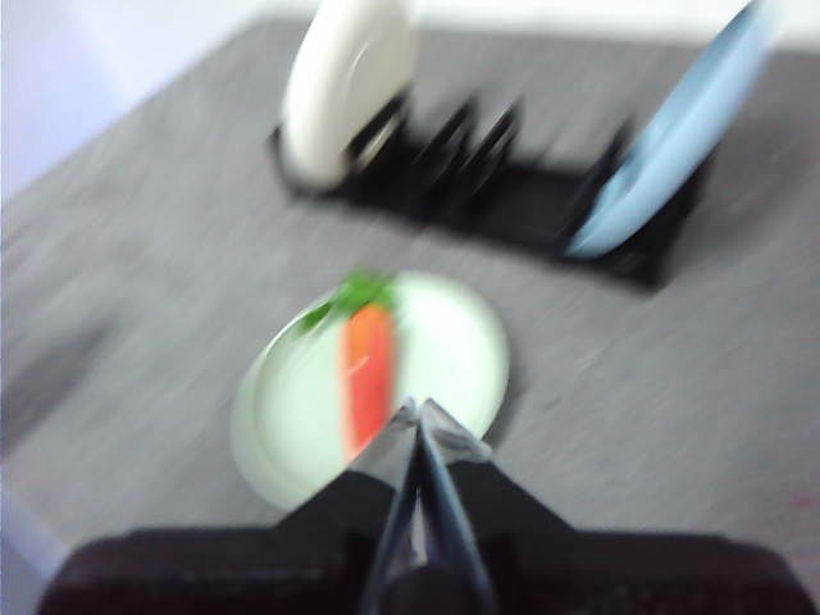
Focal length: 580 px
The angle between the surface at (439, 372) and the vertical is 87 degrees.
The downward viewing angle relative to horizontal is 48 degrees.
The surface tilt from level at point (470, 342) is 36 degrees.
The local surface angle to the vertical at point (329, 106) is 16 degrees.
